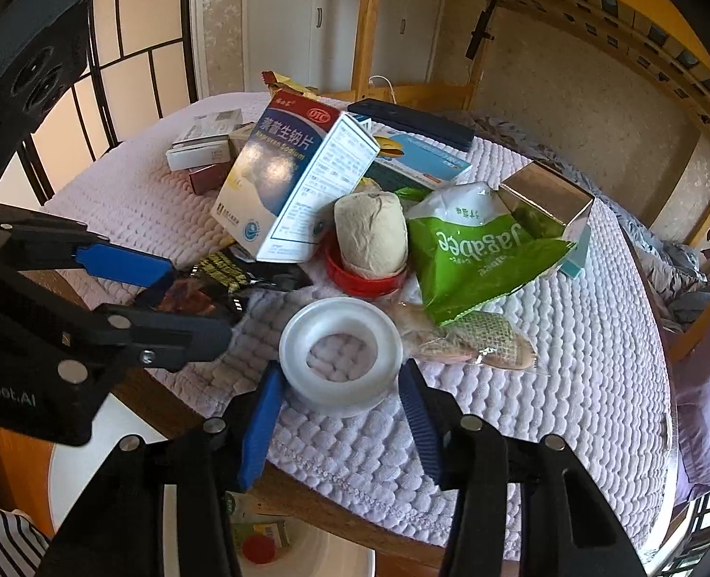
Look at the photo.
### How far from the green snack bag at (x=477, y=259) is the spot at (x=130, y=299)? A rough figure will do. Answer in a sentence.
The 3D distance between the spot at (x=130, y=299) and the green snack bag at (x=477, y=259) comes to 0.20 m.

